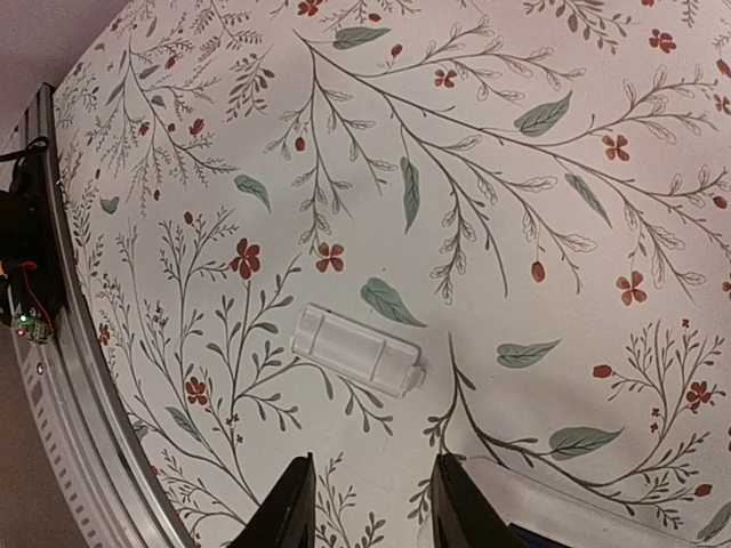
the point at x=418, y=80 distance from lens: 6.9 inches
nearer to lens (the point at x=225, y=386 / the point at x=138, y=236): the point at x=225, y=386
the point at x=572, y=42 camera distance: 6.1 inches
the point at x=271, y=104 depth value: 7.9 inches
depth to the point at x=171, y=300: 8.0 inches
